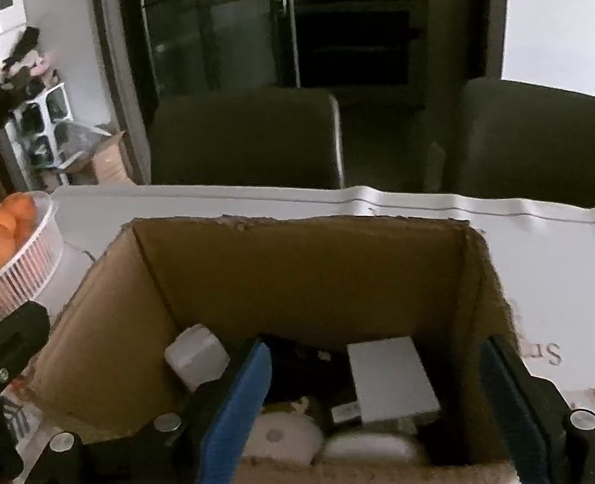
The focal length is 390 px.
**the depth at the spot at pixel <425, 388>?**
22.4 centimeters.

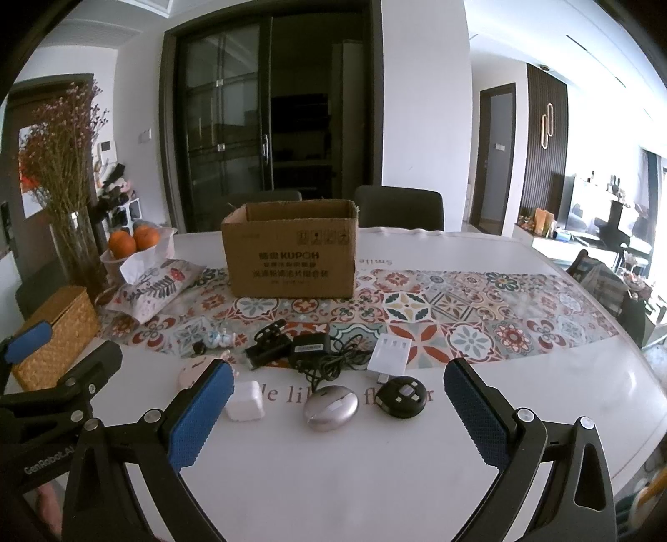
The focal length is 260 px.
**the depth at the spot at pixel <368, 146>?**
151.2 centimeters.

